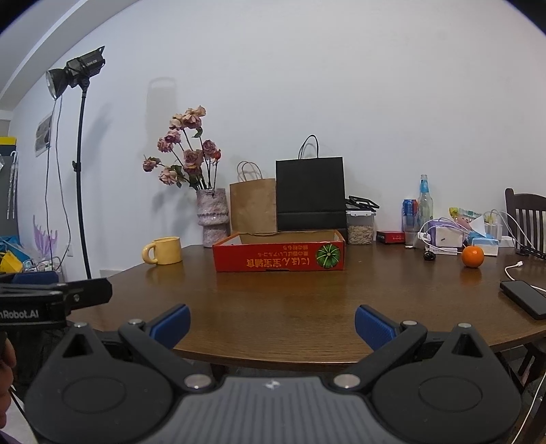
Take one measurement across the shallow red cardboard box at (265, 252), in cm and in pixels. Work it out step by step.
True span ≈ 32.6 cm
Edge pixels: (213, 254), (345, 249)
Apparent span = √((345 − 213)² + (254 − 249)²) = 132 px
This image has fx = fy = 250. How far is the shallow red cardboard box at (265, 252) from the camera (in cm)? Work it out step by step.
Depth = focal length × true span / apparent span = 250 × 32.6 / 132 = 61.7 cm
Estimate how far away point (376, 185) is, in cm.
94.6
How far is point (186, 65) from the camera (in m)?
1.012
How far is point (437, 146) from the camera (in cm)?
84.8
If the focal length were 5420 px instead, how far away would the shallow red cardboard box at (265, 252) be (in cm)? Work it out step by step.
Depth = focal length × true span / apparent span = 5420 × 32.6 / 132 = 1338.6 cm
